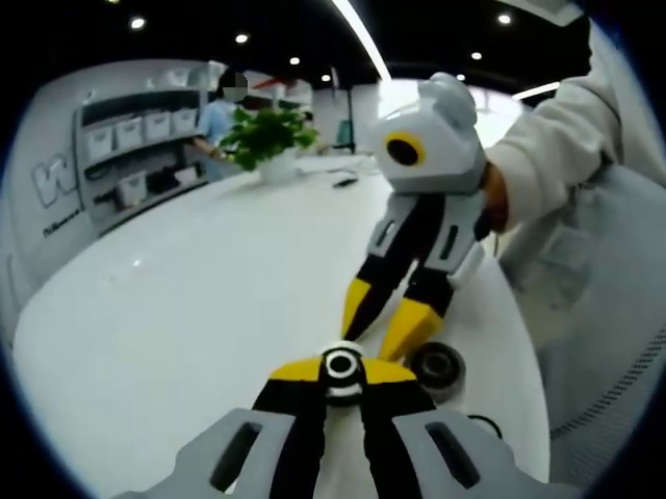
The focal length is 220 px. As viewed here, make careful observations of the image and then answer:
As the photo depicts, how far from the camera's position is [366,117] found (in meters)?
4.069

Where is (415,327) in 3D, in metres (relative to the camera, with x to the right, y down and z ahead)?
(0.045, 0.042, 0.118)

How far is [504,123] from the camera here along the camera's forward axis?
3.112 metres

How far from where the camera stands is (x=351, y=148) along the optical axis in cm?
191.3

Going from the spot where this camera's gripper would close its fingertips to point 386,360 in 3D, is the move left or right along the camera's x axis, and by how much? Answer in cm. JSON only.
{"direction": "right", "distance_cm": 2.6}

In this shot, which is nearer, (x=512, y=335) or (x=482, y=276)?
(x=512, y=335)

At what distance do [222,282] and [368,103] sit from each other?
16.485 ft

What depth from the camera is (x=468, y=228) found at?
0.392ft

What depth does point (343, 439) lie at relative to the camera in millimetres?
94

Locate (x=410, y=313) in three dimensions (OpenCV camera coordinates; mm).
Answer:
(43, 34, 124)

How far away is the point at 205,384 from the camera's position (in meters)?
0.121

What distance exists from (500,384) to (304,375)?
0.449 feet

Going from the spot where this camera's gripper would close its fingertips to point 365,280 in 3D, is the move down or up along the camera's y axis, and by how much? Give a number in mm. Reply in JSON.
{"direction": "up", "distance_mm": 41}

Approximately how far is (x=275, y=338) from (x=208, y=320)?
74mm

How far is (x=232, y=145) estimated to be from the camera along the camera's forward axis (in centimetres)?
63.7

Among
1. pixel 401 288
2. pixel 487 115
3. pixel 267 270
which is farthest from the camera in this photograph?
pixel 487 115

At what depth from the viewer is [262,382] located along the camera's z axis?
0.423ft

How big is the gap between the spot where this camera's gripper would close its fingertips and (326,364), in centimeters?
1.1

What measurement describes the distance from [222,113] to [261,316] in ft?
6.241

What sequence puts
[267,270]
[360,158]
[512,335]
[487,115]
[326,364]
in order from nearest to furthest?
[326,364] < [512,335] < [267,270] < [360,158] < [487,115]

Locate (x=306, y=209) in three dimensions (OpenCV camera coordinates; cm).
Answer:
(-6.6, -9.7, 45.3)

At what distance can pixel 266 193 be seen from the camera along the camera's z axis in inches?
24.67

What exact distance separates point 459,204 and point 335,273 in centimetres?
14.9

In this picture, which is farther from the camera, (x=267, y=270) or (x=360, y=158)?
(x=360, y=158)

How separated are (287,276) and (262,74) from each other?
434.4 cm

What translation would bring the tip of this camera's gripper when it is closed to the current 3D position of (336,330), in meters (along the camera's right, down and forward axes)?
(-0.005, 0.001, 0.056)

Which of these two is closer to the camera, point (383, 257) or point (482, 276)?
point (383, 257)
